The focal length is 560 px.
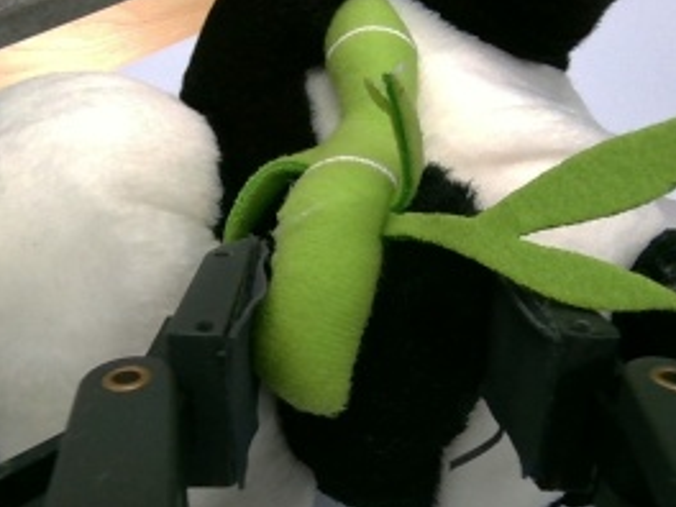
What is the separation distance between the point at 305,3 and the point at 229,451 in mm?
100

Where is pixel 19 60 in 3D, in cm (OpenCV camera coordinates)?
(-17.3, -10.5, 29.4)

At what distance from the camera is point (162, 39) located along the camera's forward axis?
1.018ft

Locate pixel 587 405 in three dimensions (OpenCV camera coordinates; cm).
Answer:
(3.2, 2.0, 7.3)

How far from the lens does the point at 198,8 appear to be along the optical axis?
12.97 inches

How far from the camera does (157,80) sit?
0.872 feet

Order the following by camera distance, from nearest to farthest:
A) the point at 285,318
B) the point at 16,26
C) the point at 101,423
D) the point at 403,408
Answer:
the point at 101,423 < the point at 285,318 < the point at 403,408 < the point at 16,26

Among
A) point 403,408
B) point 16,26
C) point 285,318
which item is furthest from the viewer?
point 16,26

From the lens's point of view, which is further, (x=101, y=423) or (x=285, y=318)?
(x=285, y=318)

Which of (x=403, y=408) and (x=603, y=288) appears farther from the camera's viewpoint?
(x=403, y=408)

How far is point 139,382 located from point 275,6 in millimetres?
97

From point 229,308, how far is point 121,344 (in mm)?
39

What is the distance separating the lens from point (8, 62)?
0.961 feet

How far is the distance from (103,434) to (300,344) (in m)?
0.04

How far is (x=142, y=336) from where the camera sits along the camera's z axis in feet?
0.34

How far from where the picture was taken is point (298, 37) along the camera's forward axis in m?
0.13

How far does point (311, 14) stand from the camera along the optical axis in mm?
128

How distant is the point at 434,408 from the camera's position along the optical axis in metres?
0.11

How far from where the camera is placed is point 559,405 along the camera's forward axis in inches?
2.86

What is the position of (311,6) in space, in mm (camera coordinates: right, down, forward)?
(-6, -57, 128)

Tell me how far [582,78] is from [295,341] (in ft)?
0.87

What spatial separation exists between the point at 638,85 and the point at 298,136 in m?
0.24

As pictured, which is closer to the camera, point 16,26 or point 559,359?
point 559,359
